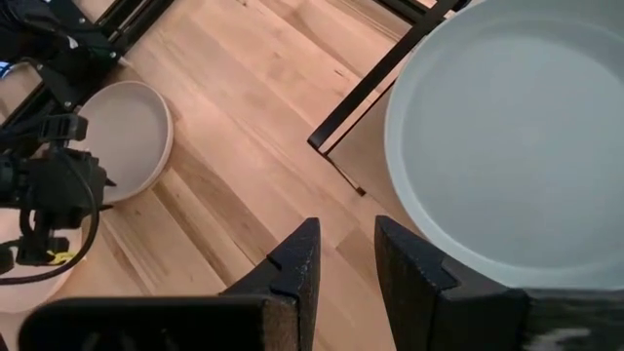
Would the gripper still be short of the pale grey plate at pixel (x=507, y=146) after advancing 180 millimeters in the direction it points?
[a] No
[b] Yes

[a]

How far left/right must the TCP travel to sit in line with the pale grey plate at pixel (x=507, y=146)?
[a] left by 119 millimeters
[b] right by 119 millimeters

[b]

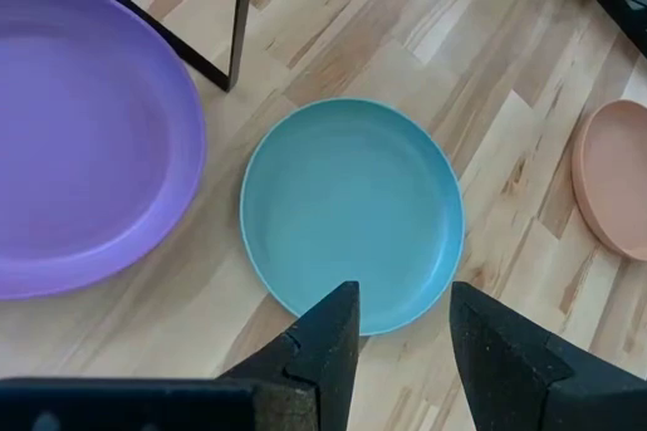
Would the gripper still be short of the purple plate at pixel (x=55, y=150) after advancing 300 millimeters in the direction it points?
[a] Yes
[b] No

[b]

How far left/right must the TCP travel to sit in line with the purple plate at pixel (x=55, y=150)?
[a] left by 213 millimeters
[b] right by 213 millimeters

[a]

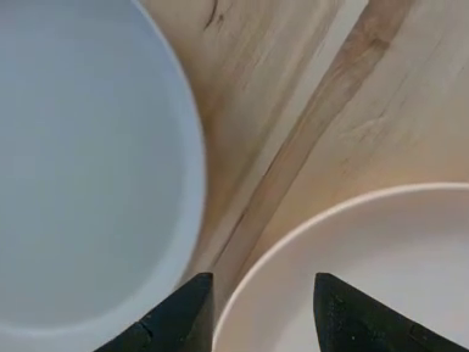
Would the gripper still be short of the peach-pink plate at pixel (x=450, y=318) after advancing 40 millimeters in the direction it points?
[a] No
[b] Yes

[b]

How far left/right must the TCP travel to sit in line with the peach-pink plate at pixel (x=450, y=318)?
[a] right by 87 millimeters
[b] left by 87 millimeters

[a]

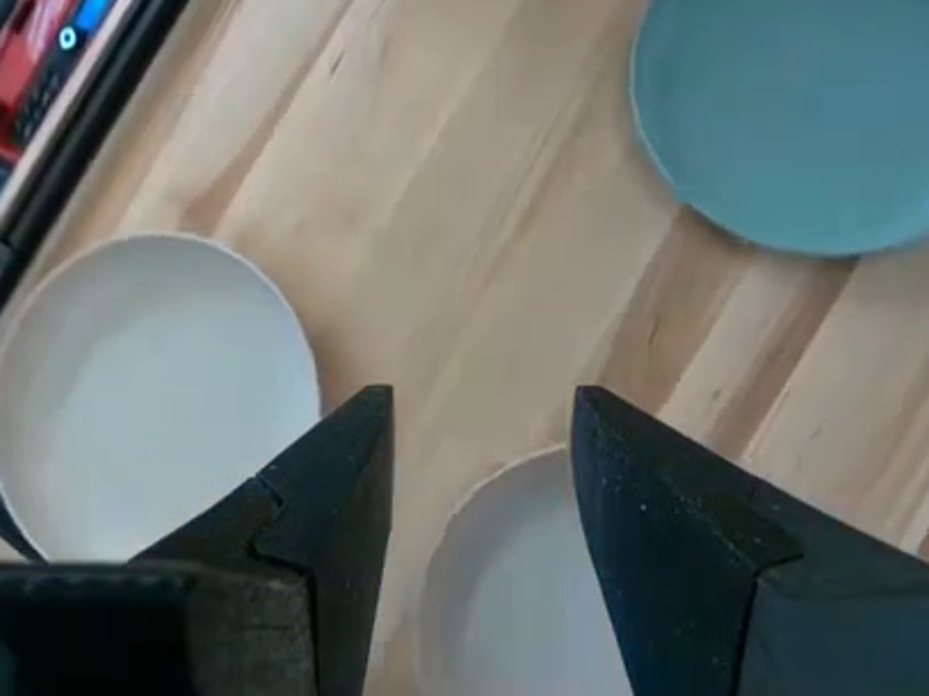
Would the gripper still be short of the cream plate at pixel (x=147, y=389) after advancing 400 millimeters in the direction it points?
[a] Yes
[b] No

[b]

How far left/right must the TCP travel to sit in line with the cream plate at pixel (x=147, y=389)?
[a] left by 174 millimeters
[b] right by 174 millimeters

[a]

